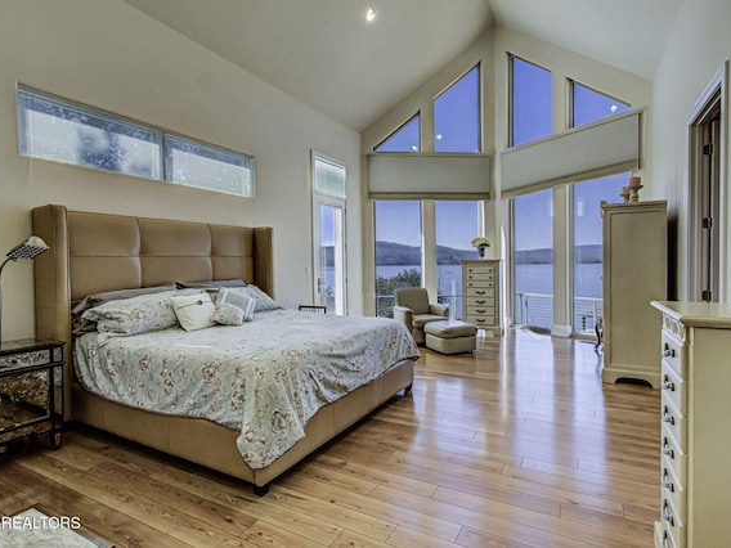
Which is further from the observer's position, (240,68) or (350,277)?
(350,277)

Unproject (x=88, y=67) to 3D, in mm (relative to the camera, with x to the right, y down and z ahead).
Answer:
(-2258, -1685, 3332)

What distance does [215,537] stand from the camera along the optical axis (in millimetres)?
1830

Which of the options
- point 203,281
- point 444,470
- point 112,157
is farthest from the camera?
point 203,281

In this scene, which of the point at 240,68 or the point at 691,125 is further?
the point at 240,68

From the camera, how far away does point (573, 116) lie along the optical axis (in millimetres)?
5835

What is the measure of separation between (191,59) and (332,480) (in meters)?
4.14

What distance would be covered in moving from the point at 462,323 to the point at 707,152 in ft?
10.2

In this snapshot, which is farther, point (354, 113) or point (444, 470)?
point (354, 113)

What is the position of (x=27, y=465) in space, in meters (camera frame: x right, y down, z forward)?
(-2.09, 1.18, 2.54)

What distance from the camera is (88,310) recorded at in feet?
10.00

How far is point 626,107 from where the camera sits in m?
5.13

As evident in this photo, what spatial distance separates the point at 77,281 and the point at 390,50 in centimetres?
481

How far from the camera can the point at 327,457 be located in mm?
2593

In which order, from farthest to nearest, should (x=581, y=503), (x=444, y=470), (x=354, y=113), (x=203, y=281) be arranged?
1. (x=354, y=113)
2. (x=203, y=281)
3. (x=444, y=470)
4. (x=581, y=503)

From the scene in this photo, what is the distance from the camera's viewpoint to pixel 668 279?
394 cm

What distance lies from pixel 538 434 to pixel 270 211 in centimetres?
390

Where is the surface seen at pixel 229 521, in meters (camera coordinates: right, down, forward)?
(-0.65, 1.19, 1.95)

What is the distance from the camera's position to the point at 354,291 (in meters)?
6.85

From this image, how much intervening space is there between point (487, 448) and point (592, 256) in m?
4.39

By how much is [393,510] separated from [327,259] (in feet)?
15.2

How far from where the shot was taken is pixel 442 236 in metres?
7.18

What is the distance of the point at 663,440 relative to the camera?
5.30 feet
